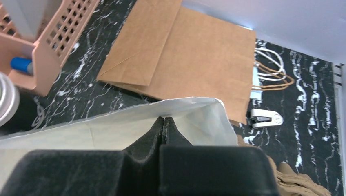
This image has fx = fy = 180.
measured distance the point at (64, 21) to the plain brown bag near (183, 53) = 0.241 metres.
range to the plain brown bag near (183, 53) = 0.386 metres.
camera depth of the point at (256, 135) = 0.397 metres.
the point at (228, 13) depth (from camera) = 0.452 metres.
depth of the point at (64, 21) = 0.333 metres.
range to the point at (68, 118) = 0.340 metres.
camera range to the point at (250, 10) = 0.428 metres.
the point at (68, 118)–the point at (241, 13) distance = 0.464 metres.
